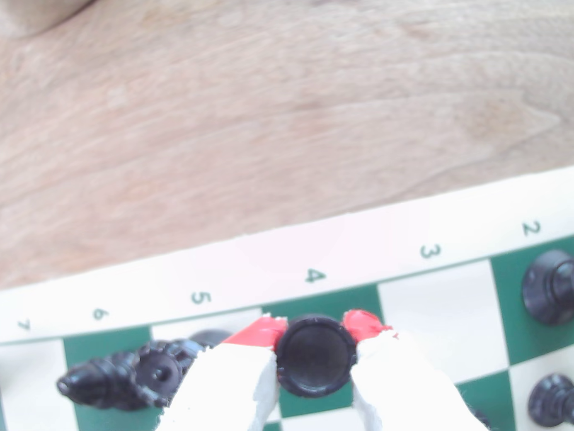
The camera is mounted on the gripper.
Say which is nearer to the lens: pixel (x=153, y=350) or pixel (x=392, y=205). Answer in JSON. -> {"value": "pixel (x=153, y=350)"}
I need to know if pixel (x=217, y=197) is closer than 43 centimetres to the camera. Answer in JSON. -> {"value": true}
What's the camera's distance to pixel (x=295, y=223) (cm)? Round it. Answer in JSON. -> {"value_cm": 17}
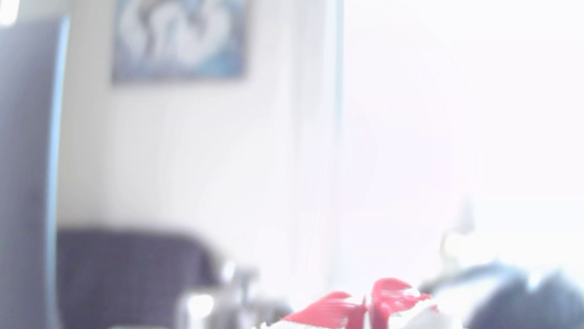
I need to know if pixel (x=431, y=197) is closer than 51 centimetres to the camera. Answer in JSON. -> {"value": false}
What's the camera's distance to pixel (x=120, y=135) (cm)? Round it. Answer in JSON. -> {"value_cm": 101}
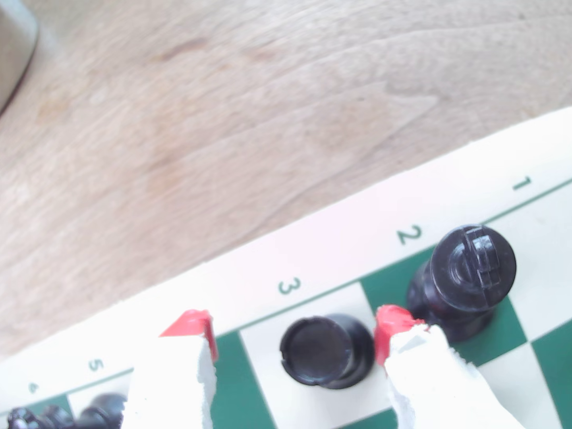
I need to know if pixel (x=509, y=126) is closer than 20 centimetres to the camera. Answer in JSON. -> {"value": true}
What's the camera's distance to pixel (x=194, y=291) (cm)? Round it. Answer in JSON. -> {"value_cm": 15}
